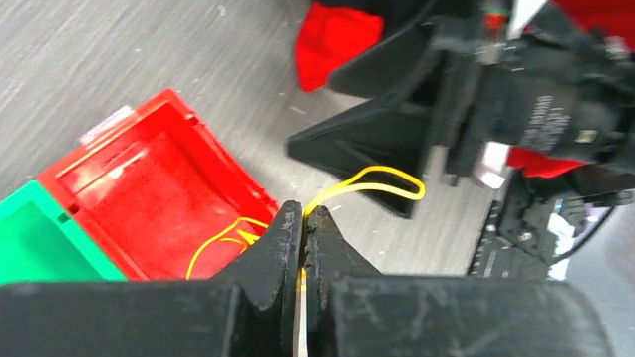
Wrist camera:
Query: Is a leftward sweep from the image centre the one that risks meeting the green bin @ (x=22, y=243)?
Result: Yes
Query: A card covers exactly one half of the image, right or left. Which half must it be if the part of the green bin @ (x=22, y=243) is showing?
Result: Right
